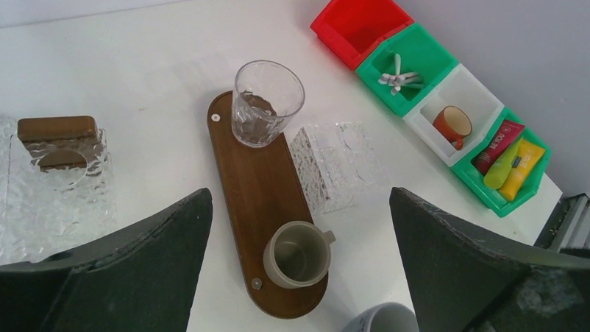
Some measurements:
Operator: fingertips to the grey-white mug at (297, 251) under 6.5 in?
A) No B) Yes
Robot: A
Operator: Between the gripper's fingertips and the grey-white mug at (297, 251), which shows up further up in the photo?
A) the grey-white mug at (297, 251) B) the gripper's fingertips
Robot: B
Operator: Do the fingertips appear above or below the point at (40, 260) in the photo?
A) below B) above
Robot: B
